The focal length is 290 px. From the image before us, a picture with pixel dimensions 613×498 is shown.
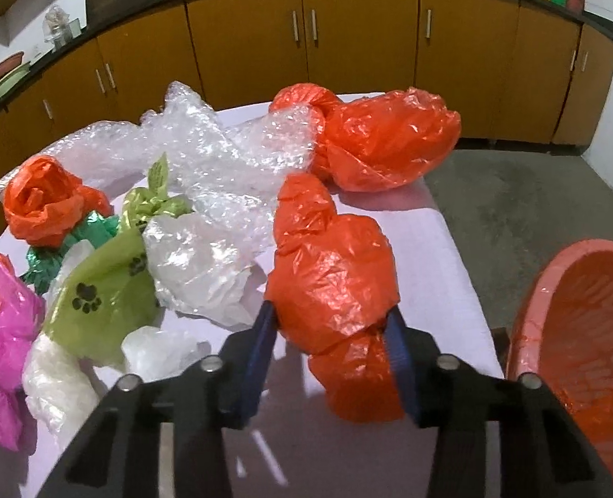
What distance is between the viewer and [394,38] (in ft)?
2.410

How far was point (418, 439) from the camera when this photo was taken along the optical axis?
10.1cm

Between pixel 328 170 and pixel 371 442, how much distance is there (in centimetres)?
16.2

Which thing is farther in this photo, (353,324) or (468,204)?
(468,204)

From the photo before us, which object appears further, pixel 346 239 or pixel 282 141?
pixel 282 141

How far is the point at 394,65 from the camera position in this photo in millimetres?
811

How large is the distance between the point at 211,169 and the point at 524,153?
1450 mm

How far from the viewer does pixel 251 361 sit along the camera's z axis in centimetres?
7.9

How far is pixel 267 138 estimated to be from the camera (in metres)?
0.177

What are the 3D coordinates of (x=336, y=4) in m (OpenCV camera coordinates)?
(0.073, -0.748, 0.657)

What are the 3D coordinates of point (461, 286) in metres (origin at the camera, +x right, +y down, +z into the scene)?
(0.083, 0.021, 0.140)

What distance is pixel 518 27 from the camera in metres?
0.604

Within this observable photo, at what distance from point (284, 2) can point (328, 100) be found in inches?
31.42

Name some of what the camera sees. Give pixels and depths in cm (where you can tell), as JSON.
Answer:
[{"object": "large orange bag", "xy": [379, 137], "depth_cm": 15.8}, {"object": "orange-pink basket", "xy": [611, 363]}, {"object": "green paw-print bag", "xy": [99, 293], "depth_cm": 11.7}]

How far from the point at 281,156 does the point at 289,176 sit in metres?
0.029

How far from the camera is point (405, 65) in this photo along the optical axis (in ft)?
2.645

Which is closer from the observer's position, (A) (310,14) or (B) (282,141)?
(B) (282,141)

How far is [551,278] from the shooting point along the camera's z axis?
0.471ft
